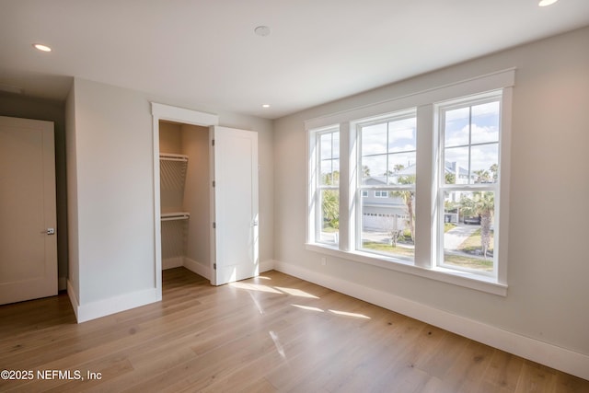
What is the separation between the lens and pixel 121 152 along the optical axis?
127 inches

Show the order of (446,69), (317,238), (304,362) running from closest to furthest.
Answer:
(304,362), (446,69), (317,238)

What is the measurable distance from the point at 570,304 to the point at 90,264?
453 cm

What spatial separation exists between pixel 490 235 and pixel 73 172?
14.7 ft

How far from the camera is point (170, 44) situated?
2260 mm

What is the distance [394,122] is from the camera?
3338 mm

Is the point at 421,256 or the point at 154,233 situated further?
the point at 154,233

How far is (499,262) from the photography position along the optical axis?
2455 mm

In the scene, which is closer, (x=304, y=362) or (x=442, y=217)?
(x=304, y=362)

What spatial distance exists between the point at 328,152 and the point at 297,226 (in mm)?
1289

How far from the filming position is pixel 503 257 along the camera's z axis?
2422 millimetres

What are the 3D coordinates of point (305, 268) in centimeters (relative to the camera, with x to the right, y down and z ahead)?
(17, 114, 431)

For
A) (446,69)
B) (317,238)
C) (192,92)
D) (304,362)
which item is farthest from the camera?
(317,238)

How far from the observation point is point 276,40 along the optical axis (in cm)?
221

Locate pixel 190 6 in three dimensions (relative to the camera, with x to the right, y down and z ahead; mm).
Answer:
(-686, -1244, 1784)

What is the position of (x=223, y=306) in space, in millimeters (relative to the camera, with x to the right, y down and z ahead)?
(-885, 1359, 3373)

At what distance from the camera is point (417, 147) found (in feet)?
9.83

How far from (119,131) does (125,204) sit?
874mm

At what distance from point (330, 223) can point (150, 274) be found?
2.56 meters

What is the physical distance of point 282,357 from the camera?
7.68ft

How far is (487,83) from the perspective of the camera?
8.13 feet

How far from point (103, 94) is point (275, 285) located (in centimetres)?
328

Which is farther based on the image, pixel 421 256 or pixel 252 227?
pixel 252 227
